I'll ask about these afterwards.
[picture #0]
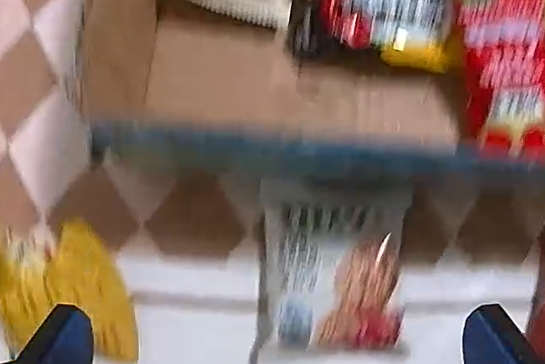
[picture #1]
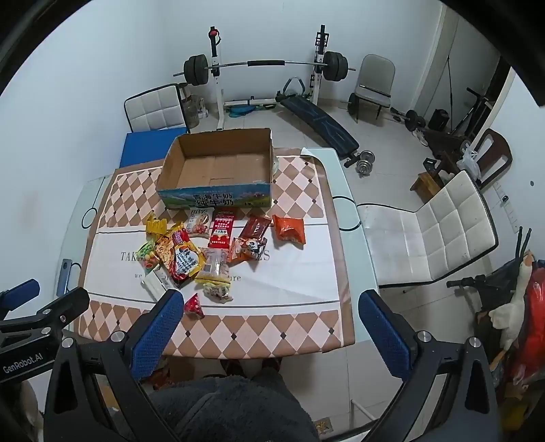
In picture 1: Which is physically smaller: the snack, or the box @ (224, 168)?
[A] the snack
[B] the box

A

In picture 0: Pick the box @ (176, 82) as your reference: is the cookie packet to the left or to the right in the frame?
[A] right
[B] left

A

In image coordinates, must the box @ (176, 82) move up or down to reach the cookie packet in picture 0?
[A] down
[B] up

A

